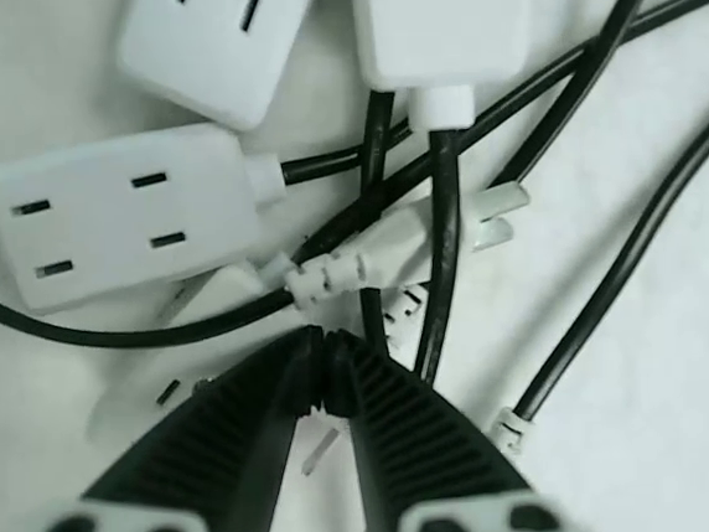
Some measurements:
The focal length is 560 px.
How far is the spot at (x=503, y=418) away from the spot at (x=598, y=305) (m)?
0.036 meters
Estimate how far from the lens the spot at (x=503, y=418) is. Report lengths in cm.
14.0 centimeters
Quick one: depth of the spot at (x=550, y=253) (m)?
0.137 meters
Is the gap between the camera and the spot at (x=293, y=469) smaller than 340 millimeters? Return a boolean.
true
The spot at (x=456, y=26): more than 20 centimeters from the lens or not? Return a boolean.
false
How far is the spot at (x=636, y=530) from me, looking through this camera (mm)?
156 millimeters
